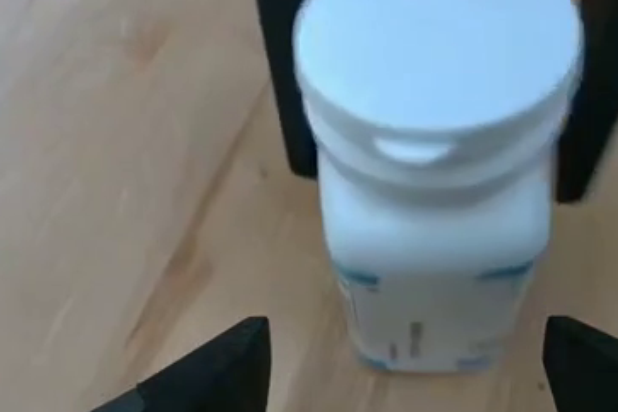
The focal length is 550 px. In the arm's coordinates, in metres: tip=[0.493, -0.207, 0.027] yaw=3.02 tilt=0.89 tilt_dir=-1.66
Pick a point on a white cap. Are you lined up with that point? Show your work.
White cap: at (438, 38)
Where the gripper would land if lowered vertically: (404, 346)
Offset right in the picture: about 0.003 m
Offset up in the picture: about 0.019 m
Picture right, in the arm's axes = (cos(yaw), sin(yaw)) = (cos(3.02), sin(3.02)) = (-0.993, 0.121)
Picture up, in the arm's axes = (-sin(yaw), cos(yaw)) = (-0.121, -0.993)
Move = offset right * picture right + offset up * picture up = 0.003 * (-0.993, 0.121) + 0.019 * (-0.121, -0.993) = (-0.005, -0.019) m
Target = tip + move = (0.493, -0.207) + (-0.005, -0.019) = (0.488, -0.226) m
Length of the move = sqrt((-0.005)^2 + (-0.019)^2) = 0.01965 m
Lined up (within 0.02 m)? 0.01965 < 0.02, so yes
